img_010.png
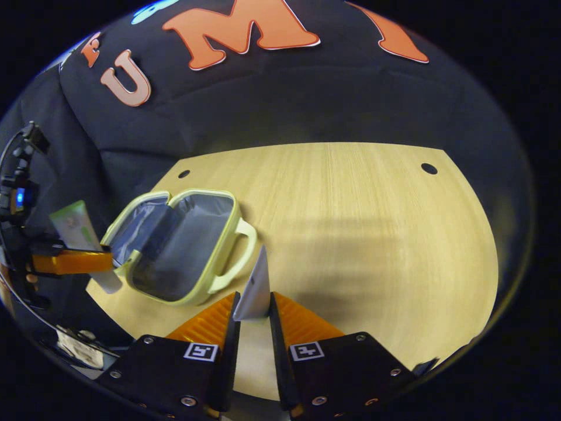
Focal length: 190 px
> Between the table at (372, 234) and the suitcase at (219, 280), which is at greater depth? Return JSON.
{"answer": "table"}
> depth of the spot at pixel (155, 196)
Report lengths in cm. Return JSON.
{"answer_cm": 50.1}
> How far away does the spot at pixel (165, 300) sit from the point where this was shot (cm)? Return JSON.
{"answer_cm": 28.8}
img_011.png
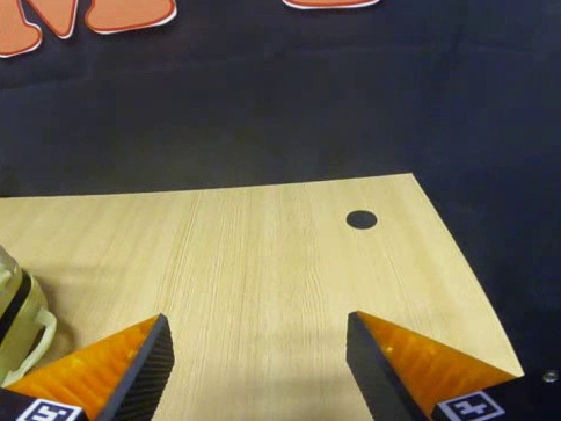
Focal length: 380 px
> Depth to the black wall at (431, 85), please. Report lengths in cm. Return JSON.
{"answer_cm": 61.9}
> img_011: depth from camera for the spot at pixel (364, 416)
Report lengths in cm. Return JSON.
{"answer_cm": 35.6}
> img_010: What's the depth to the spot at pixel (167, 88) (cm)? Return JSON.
{"answer_cm": 41.4}
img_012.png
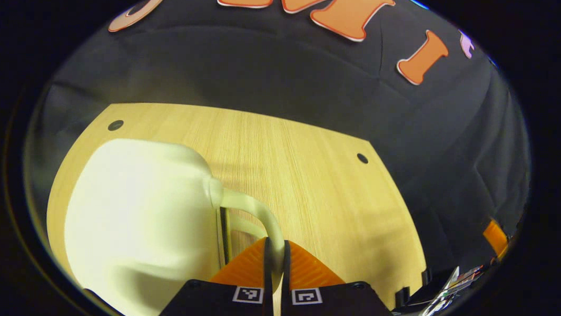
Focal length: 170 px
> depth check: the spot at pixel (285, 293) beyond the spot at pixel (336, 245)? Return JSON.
{"answer": false}
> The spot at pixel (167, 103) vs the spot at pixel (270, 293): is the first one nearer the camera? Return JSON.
{"answer": false}
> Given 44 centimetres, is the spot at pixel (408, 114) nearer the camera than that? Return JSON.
{"answer": false}
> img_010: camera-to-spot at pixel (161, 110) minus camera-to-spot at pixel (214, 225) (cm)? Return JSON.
{"answer_cm": 7.0}
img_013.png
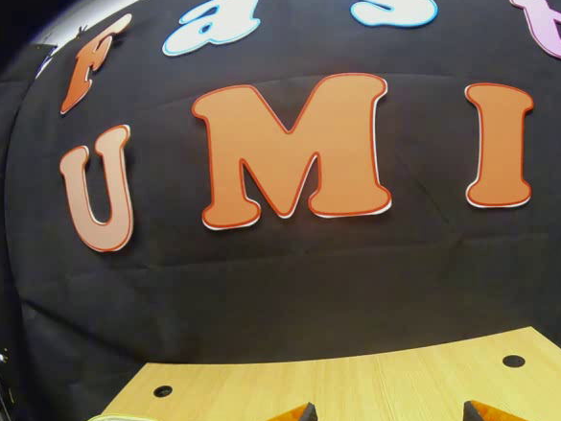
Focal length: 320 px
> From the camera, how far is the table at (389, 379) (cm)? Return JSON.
{"answer_cm": 52.7}
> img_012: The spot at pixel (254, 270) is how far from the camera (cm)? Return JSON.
{"answer_cm": 8.6}
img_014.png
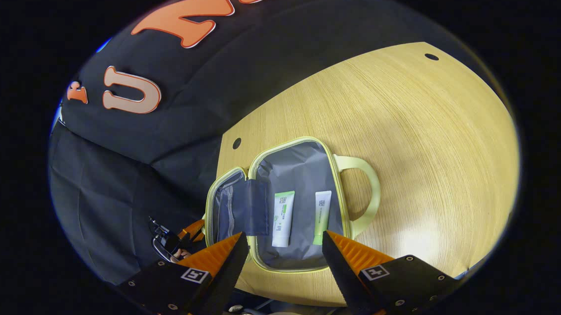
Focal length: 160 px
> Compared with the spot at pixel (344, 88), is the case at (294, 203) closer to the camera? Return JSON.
{"answer": true}
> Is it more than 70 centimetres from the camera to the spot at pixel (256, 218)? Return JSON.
{"answer": false}
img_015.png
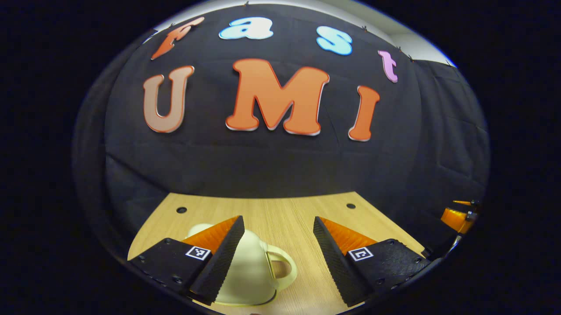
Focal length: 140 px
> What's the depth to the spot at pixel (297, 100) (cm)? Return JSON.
{"answer_cm": 46.8}
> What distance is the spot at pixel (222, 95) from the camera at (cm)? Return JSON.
{"answer_cm": 43.0}
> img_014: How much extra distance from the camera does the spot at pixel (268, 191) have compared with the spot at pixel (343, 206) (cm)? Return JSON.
{"answer_cm": 18.0}
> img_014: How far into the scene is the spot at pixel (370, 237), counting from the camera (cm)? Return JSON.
{"answer_cm": 23.6}
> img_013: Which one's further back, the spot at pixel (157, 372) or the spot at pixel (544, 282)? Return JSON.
{"answer": "spot at pixel (157, 372)"}
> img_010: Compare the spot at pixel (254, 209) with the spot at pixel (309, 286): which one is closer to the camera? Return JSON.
{"answer": "spot at pixel (309, 286)"}
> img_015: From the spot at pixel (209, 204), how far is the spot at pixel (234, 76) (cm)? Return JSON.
{"answer_cm": 60.8}
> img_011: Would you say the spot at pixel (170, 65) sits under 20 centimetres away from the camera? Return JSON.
{"answer": false}
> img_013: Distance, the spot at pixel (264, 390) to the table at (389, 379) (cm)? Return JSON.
{"answer_cm": 28.3}
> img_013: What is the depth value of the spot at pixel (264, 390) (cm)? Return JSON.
{"answer_cm": 57.7}
